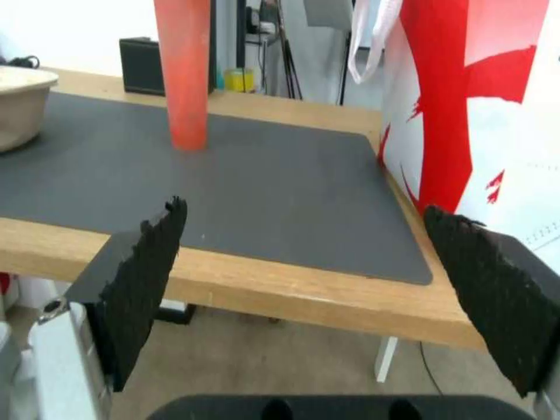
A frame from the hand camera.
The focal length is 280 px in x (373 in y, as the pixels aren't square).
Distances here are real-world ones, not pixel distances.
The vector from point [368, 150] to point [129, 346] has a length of 0.532 m.
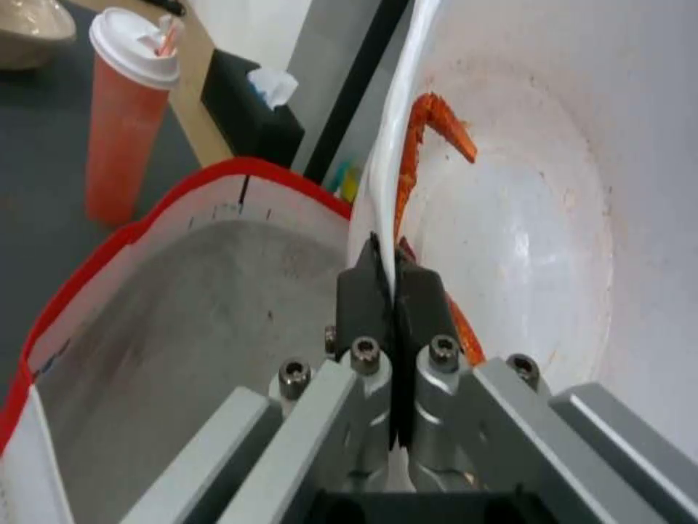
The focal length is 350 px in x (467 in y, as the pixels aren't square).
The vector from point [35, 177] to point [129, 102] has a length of 0.189 m.
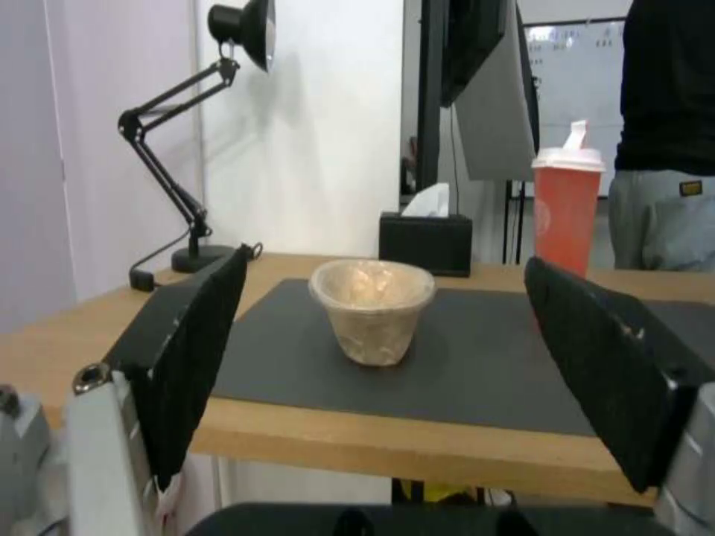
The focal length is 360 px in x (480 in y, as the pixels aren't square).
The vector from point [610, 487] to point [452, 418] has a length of 0.127 m.
